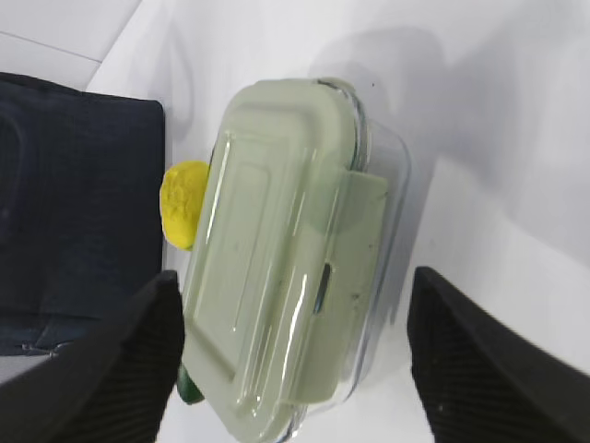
The estimated depth of the box at (286,268) from the camera is 16 cm.
The surface at (576,20) and the box at (286,268) sit about 13 cm from each other.
The depth of the lemon at (184,203) is 31 cm.
The surface at (336,125) and the lemon at (184,203) are 18 cm apart.
